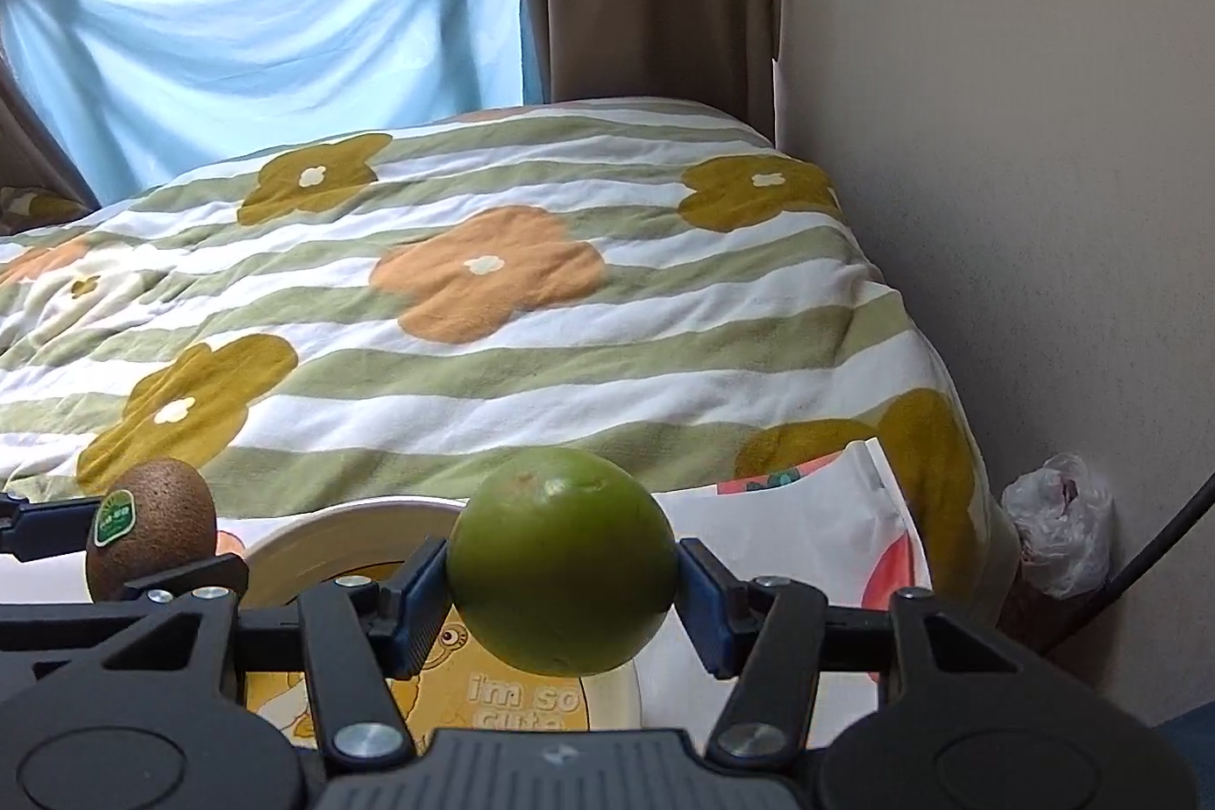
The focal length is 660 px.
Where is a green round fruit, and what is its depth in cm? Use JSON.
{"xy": [560, 551], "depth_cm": 11.7}
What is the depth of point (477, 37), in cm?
131.5
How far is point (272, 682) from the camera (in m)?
0.253
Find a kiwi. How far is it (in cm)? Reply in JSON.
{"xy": [156, 520], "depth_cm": 17.0}
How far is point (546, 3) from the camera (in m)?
1.173
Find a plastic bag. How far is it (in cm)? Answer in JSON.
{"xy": [1062, 508], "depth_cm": 55.4}
